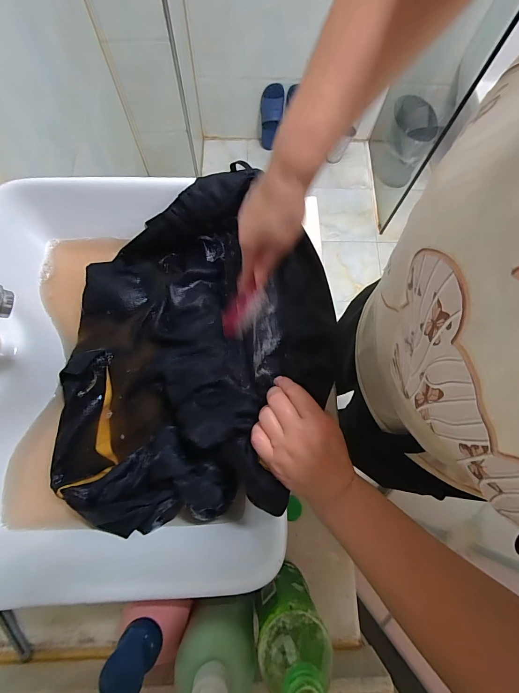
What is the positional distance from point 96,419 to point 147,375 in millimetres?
83

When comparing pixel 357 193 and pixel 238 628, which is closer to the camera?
pixel 238 628

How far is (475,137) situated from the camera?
14.5 cm

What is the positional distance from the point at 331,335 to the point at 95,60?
122.9cm

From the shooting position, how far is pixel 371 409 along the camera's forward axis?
0.419m

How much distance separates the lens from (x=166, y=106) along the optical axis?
45.78 inches

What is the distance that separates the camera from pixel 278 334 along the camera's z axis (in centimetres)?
34.0

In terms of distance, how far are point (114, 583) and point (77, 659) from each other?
169mm

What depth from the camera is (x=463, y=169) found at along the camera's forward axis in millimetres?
144

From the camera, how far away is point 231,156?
62.15 inches

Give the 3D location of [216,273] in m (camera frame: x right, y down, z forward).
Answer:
(-0.061, -0.105, 0.456)

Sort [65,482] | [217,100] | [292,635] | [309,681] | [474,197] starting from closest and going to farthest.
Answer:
[474,197], [309,681], [292,635], [65,482], [217,100]

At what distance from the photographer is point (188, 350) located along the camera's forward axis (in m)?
0.394

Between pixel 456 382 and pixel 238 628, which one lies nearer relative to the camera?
pixel 456 382

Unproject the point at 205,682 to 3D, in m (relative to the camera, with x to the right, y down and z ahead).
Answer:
(-0.043, 0.268, 0.254)

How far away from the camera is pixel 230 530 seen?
1.163 ft

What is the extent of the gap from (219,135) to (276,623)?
5.962 feet

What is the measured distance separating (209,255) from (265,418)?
0.921 feet

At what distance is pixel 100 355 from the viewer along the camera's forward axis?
42.2cm

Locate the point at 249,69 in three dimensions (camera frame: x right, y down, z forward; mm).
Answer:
(-39, -1136, 1308)

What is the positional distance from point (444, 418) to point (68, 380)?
41.7 cm

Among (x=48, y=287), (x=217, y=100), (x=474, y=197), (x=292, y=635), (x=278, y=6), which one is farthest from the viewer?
(x=217, y=100)

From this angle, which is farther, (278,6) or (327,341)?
(278,6)
